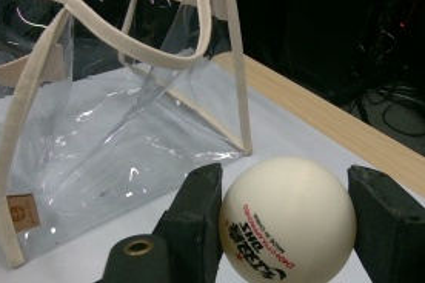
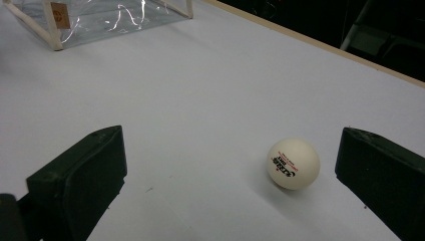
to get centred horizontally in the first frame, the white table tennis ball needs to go left.
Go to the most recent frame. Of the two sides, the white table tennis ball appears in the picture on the right.
